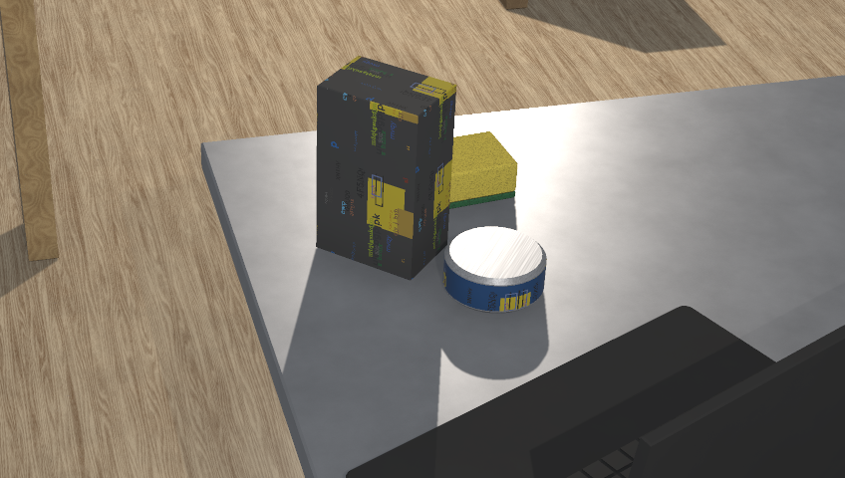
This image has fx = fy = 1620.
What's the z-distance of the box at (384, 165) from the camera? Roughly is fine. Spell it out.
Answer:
One hundred thirty-two centimetres
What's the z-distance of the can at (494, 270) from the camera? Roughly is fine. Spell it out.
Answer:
One hundred thirty-two centimetres
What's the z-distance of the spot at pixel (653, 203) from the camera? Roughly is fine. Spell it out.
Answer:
One hundred forty-eight centimetres
